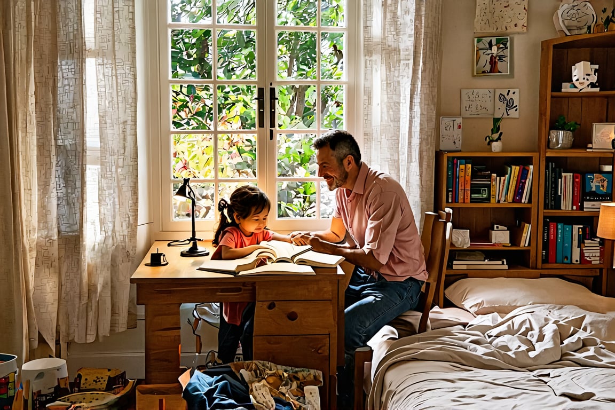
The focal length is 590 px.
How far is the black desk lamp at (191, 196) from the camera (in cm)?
283.0
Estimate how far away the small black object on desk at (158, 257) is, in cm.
256.2
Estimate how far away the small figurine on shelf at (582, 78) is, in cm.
325.6
